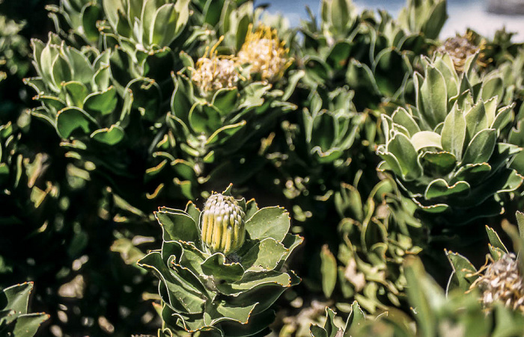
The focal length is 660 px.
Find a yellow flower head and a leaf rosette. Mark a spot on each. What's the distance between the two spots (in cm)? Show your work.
Yellow flower head: pixel (215, 71), depth ≈ 59.7 cm
Leaf rosette: pixel (451, 143), depth ≈ 55.0 cm
Offset across the image ≈ 21.1 cm
Depth offset = 59.7 − 55.0 = 4.7 cm
Total distance = √(offset across the image² + depth offset²) = √(21.1² + 4.7²) = 21.6 cm
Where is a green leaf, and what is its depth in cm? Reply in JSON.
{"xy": [255, 282], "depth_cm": 50.9}
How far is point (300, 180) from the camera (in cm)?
68.6
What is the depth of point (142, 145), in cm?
63.3
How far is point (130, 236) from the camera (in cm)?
66.8
